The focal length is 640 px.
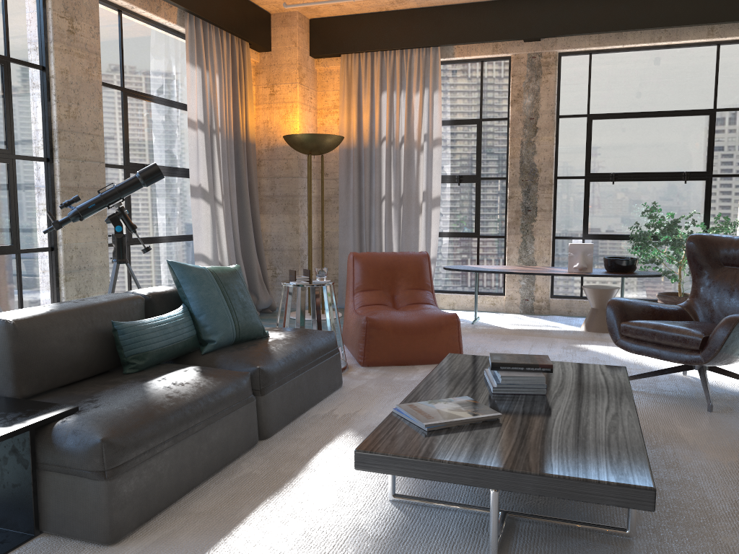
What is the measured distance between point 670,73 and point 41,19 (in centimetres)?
551

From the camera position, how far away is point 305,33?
23.0 feet

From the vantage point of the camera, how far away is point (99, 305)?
9.27ft

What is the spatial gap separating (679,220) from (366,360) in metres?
3.25

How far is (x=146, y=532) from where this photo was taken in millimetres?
2160

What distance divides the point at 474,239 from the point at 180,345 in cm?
454

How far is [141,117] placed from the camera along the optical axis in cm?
540

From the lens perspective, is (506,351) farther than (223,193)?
No

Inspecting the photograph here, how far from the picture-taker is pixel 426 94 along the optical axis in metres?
6.86

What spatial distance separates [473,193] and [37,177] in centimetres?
428

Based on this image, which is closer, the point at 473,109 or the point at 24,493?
the point at 24,493

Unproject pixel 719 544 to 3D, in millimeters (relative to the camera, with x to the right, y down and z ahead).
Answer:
(1144, 877, 2095)

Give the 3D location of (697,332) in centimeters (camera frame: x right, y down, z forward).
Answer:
(178, 30, 348)

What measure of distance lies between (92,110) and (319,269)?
2170mm

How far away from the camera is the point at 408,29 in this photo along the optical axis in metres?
6.75

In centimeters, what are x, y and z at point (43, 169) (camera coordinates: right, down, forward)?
(-227, -75, 445)

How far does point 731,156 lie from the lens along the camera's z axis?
6.15m

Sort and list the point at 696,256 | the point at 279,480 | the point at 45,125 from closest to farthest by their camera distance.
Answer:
1. the point at 279,480
2. the point at 696,256
3. the point at 45,125

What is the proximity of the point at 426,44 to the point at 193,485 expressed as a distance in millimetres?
5484

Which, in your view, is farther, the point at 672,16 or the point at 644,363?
the point at 672,16

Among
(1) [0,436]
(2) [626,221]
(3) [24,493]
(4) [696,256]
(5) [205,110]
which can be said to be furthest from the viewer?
(2) [626,221]

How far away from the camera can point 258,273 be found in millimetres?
6609

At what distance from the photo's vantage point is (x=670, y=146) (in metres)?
6.31
